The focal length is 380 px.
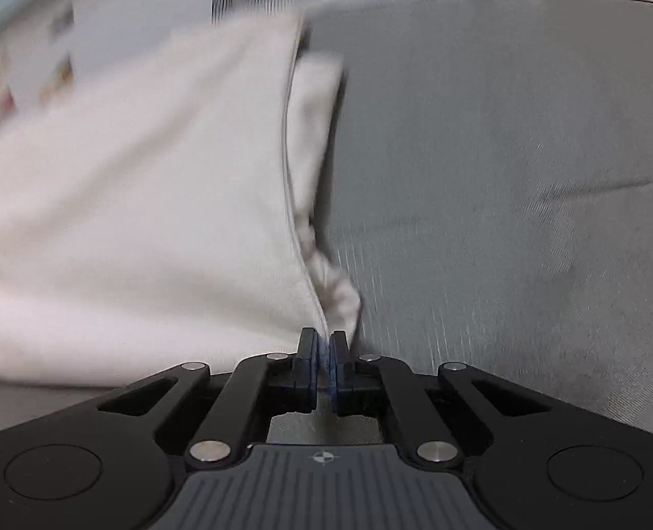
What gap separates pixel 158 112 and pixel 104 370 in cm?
18.6

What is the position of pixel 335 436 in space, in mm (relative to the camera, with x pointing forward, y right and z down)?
(168, 4, 80)

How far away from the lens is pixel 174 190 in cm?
22.5

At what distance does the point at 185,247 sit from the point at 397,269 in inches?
4.39

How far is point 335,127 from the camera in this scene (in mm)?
237

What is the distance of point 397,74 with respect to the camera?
0.24 m

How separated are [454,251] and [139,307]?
0.17m

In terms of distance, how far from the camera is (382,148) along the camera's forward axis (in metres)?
0.23

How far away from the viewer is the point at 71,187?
0.24 meters

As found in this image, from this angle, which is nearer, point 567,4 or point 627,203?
point 627,203

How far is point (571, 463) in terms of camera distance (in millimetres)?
48

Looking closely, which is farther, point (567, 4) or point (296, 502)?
point (567, 4)

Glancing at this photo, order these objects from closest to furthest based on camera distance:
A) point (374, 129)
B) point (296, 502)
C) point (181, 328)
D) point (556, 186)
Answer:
point (296, 502) < point (181, 328) < point (556, 186) < point (374, 129)

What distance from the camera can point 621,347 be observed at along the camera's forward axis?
0.548ft

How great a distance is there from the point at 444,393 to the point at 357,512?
4.7 centimetres

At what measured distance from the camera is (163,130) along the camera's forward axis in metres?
0.24

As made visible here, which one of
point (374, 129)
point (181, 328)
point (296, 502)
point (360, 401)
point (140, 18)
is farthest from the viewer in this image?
point (140, 18)

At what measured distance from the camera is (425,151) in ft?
0.72

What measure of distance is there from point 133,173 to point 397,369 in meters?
0.23

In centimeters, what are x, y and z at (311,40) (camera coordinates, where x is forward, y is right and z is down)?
(26.4, -1.2, -17.4)

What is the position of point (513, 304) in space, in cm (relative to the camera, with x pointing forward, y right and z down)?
(18.8, 10.0, 2.2)

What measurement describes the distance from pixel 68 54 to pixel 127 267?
37.9 cm

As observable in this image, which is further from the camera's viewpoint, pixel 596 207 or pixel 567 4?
pixel 567 4
